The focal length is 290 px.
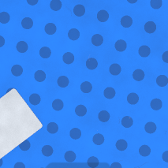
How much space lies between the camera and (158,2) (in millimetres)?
323

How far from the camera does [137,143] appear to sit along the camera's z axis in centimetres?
31.9

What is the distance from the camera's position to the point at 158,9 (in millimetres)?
322

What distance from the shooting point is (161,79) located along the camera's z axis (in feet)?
1.04

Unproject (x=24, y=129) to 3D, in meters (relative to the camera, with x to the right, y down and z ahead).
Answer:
(-0.065, 0.051, 0.343)

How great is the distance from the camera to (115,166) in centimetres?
32.3

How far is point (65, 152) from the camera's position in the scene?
33.4 centimetres

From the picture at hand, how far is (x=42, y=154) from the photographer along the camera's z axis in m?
0.34

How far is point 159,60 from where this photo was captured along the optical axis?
1.048ft

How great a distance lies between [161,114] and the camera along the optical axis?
0.32m
